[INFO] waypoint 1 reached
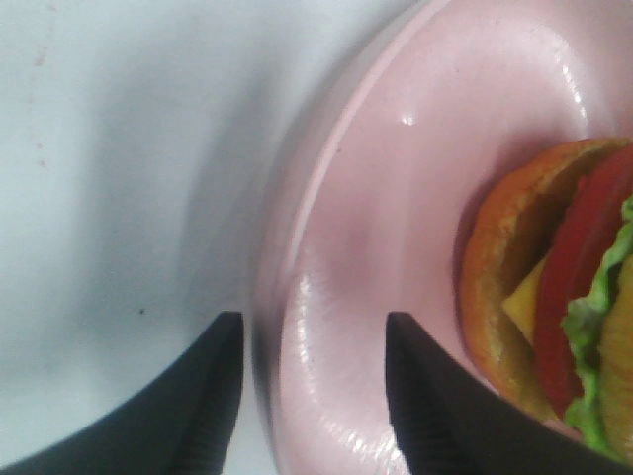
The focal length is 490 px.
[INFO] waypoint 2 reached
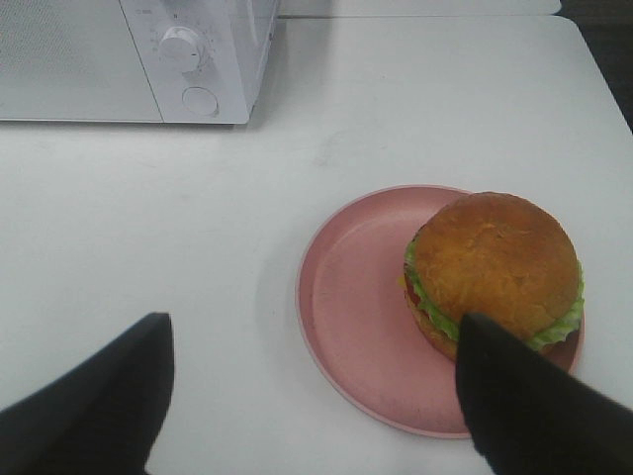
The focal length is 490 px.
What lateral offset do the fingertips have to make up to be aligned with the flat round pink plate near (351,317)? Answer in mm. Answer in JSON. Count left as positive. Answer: {"left_mm": -33}
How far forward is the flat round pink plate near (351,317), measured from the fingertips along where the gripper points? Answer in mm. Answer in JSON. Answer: {"value_mm": 238}
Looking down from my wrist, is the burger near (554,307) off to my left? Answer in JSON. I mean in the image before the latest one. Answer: {"value": false}
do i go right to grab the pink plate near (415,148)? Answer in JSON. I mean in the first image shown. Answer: {"value": true}
